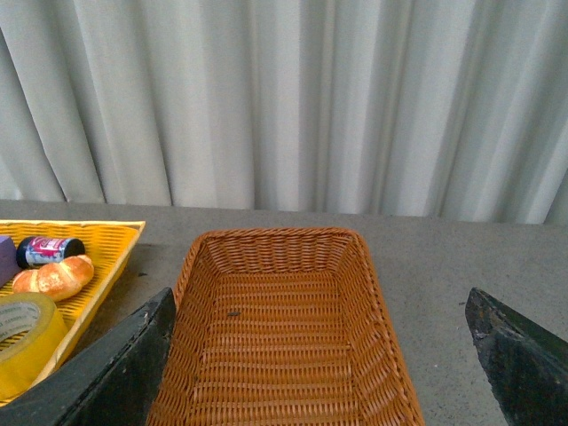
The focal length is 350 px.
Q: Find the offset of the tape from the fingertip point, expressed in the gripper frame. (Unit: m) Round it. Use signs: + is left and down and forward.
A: 0.30, 0.23, 0.21
